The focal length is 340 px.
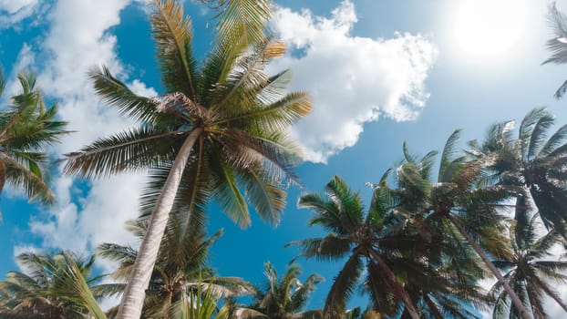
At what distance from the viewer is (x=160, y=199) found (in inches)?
285

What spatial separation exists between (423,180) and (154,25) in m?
13.6

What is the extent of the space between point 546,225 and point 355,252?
1122 cm

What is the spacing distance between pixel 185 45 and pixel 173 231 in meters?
5.27

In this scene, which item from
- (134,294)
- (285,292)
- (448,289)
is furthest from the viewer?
(285,292)

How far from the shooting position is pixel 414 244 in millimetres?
16531

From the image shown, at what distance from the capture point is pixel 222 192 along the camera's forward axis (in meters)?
11.1

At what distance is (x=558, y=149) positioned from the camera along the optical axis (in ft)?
59.7

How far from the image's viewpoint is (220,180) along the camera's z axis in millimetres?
10938

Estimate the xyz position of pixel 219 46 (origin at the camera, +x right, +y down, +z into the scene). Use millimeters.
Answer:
(-1841, -3251, 9711)

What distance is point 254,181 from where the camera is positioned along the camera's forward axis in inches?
419

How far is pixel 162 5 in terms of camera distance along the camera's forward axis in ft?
27.9

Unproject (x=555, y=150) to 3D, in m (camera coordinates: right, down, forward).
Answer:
(14.67, -0.47, 18.28)

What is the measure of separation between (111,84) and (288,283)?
53.9 feet

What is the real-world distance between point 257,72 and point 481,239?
1409 centimetres

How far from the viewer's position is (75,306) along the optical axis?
63.4 feet

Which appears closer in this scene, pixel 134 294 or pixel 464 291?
pixel 134 294

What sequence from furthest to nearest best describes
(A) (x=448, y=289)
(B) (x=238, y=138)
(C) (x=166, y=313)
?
(A) (x=448, y=289), (C) (x=166, y=313), (B) (x=238, y=138)

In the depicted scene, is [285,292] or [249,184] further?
[285,292]

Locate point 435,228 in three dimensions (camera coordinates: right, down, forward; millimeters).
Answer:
(7596, 3445, 16969)

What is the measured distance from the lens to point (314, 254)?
17.5 meters

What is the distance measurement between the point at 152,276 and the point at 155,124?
10.8m
